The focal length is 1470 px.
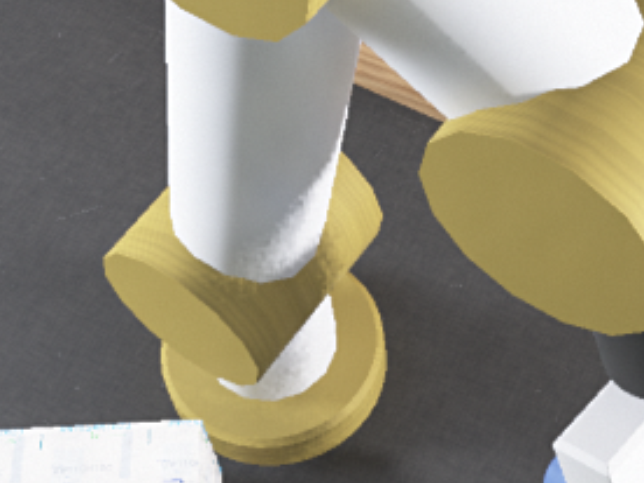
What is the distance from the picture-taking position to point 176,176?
0.710 m

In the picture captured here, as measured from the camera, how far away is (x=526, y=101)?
505 millimetres

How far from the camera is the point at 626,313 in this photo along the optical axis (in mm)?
535

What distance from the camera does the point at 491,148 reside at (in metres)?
0.507

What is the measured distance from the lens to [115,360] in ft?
3.175
